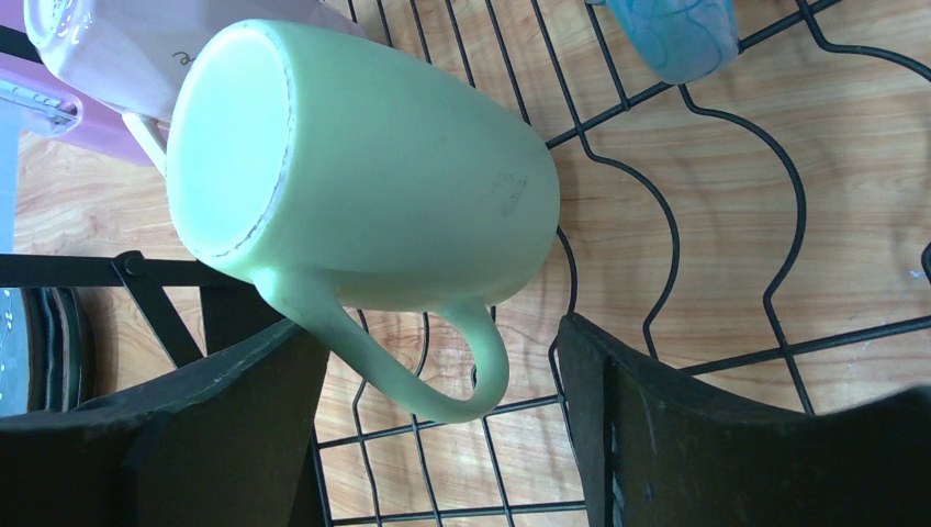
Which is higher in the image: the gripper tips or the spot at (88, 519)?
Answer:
the gripper tips
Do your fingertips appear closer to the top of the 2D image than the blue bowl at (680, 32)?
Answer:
no
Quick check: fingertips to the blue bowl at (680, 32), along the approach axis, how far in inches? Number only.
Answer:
0.9
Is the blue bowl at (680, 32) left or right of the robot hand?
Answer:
right
